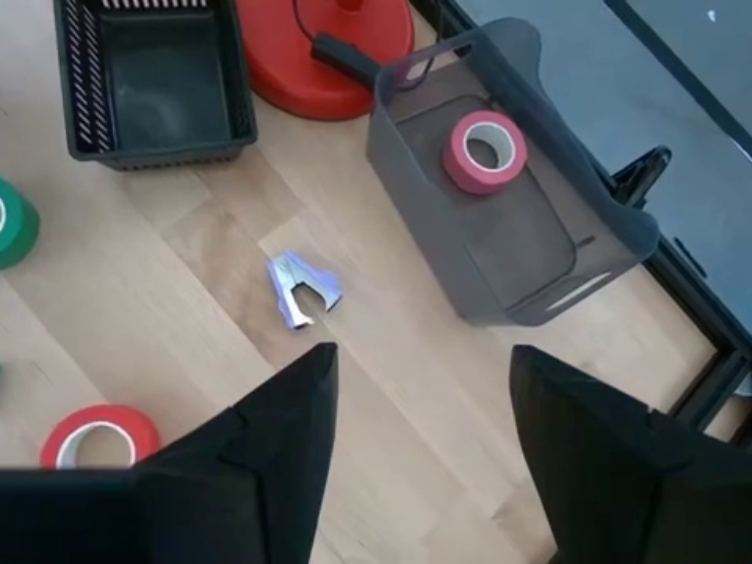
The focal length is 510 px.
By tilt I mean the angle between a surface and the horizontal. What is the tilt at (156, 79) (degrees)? ~1°
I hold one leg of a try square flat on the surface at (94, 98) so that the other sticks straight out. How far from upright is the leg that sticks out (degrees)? ~78°
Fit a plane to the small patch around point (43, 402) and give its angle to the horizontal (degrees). ~0°
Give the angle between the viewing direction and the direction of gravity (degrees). ~17°
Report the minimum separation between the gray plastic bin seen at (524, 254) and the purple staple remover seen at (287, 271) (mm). ~64 mm
